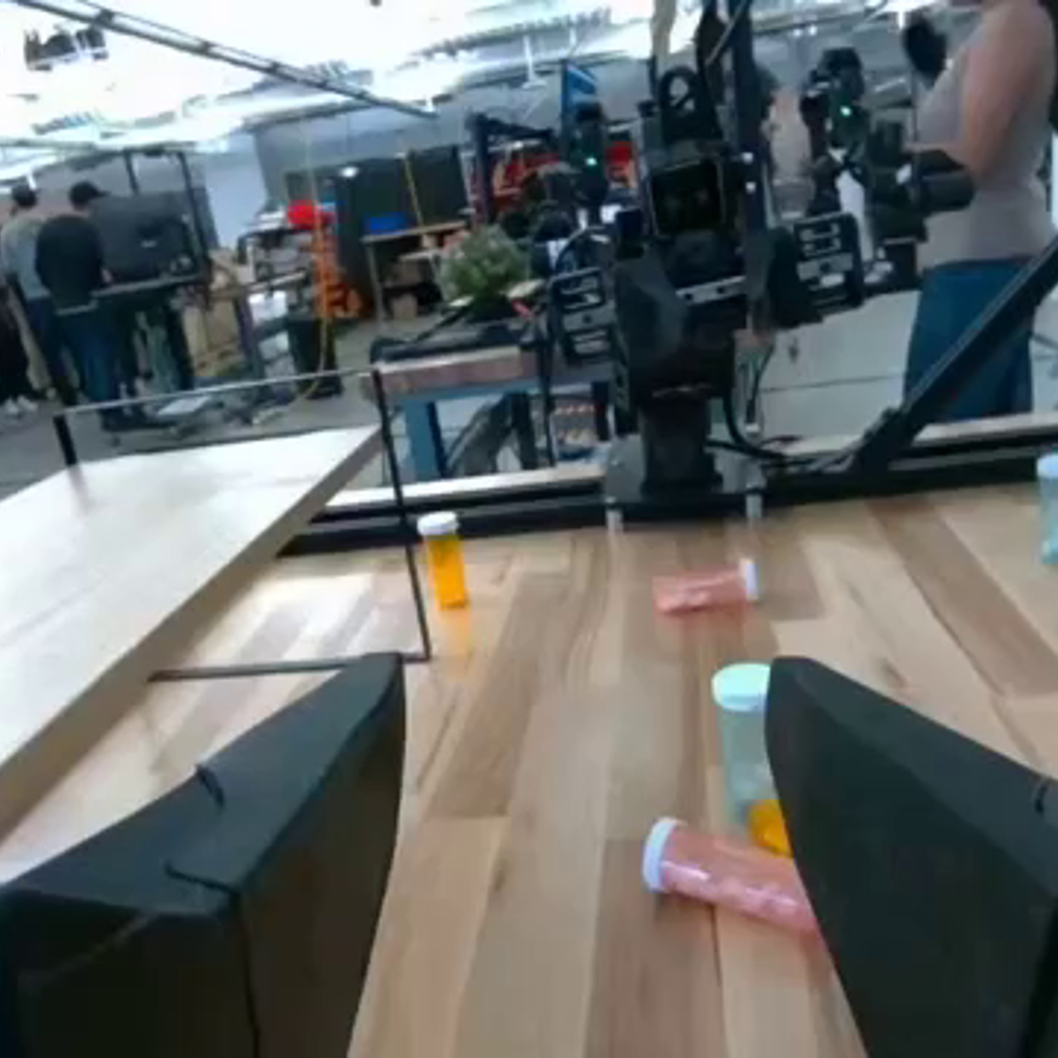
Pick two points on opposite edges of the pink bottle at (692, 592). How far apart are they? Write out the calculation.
Real size: about 6.2 cm
Edges: (658, 600), (755, 579)
Size in pixels = sqrt((755 - 658)^2 + (600 - 579)^2) = 99 px
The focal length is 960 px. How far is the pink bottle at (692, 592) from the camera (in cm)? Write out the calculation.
Distance from the camera = focal length * real size / size in pixels = 960 * 6.2 / 99 = 60.1 cm
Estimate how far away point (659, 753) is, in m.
0.45
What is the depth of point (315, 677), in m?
0.59
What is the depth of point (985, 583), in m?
0.57
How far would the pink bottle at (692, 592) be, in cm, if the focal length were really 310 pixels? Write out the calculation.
Distance from the camera = focal length * real size / size in pixels = 310 * 6.2 / 99 = 19.4 cm
